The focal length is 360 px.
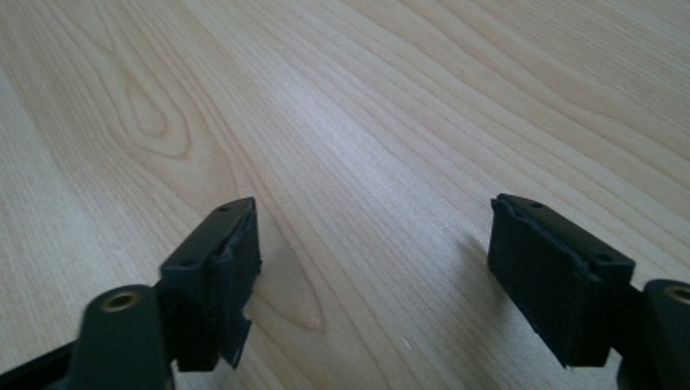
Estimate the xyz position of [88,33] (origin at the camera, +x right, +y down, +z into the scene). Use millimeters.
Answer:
(-115, -73, 158)

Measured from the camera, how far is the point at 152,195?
123mm

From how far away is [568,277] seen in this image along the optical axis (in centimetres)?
6.5

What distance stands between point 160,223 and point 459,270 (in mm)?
99

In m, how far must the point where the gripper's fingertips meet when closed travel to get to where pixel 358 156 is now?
0.027

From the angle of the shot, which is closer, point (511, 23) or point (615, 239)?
point (615, 239)

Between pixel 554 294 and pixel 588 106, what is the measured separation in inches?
4.08

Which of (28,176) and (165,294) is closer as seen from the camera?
(165,294)

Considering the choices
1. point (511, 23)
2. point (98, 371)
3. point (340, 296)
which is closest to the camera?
point (98, 371)

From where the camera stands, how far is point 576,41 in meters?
0.153

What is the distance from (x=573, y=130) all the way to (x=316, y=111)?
9.9 centimetres

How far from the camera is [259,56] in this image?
0.499ft

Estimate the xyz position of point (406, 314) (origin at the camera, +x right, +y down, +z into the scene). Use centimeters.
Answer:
(1.8, 3.6, 10.6)

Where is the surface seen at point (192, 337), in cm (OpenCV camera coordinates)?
(-2.8, 2.6, 6.5)

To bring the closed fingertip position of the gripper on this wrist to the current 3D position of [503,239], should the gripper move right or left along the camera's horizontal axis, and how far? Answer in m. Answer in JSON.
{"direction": "right", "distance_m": 0.031}

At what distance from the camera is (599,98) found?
140 mm

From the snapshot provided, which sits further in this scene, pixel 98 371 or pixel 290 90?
pixel 290 90

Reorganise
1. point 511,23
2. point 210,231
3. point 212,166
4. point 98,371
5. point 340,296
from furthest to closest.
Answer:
point 511,23, point 212,166, point 340,296, point 210,231, point 98,371

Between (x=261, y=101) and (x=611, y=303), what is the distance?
12.6 centimetres

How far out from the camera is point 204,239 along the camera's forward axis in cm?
7.1

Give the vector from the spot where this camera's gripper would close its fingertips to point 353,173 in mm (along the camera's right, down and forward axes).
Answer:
(-5, -14, 15)

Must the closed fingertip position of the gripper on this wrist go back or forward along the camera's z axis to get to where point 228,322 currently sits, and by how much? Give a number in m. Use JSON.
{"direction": "back", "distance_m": 0.043}

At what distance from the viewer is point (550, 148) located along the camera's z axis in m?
0.131

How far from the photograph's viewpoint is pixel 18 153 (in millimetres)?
129

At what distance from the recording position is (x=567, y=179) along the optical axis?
12.5 cm

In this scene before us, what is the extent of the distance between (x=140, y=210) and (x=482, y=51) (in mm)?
149

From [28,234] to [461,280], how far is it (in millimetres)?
141
